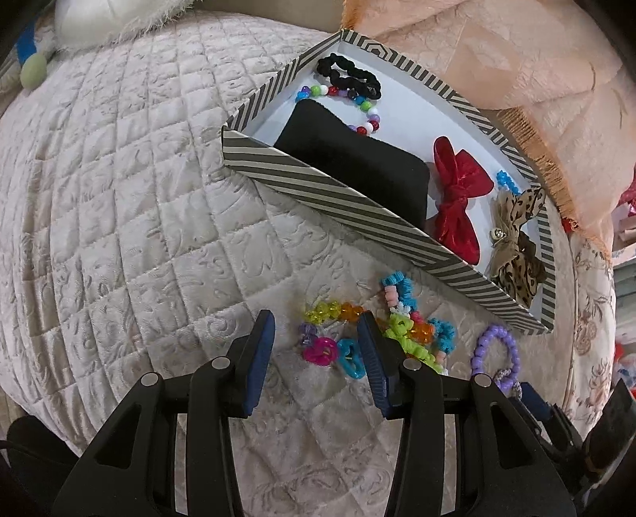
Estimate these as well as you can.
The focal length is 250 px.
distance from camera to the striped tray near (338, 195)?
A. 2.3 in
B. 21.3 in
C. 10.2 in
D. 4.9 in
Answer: D.
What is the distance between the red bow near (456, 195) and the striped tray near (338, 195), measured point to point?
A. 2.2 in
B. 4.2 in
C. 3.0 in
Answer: B.
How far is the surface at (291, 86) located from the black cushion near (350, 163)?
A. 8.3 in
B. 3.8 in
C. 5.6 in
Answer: B.
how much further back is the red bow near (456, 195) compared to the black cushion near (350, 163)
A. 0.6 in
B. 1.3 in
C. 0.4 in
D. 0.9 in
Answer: B.
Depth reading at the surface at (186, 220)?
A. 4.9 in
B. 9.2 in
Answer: A.
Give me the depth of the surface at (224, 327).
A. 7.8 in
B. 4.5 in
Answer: B.
